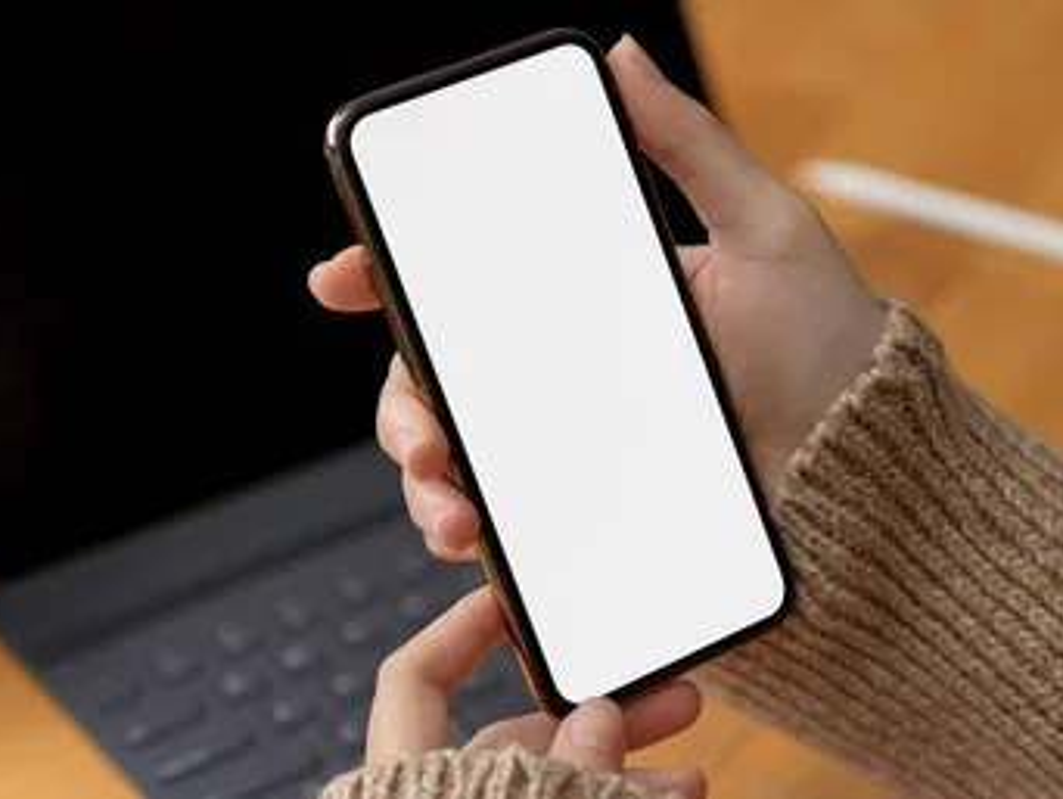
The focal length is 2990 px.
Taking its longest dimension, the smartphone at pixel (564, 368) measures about 14 cm.
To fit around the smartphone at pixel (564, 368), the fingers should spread 6 cm.
